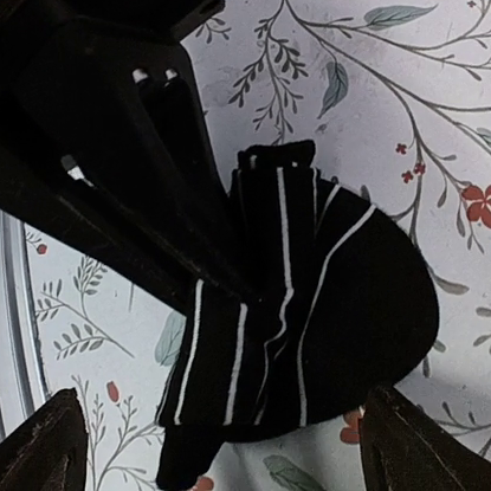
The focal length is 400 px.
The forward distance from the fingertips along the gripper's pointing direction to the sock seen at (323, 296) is 3 cm.
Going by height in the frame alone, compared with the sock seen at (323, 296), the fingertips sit lower.
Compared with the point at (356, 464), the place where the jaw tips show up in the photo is higher.
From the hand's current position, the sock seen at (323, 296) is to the right.
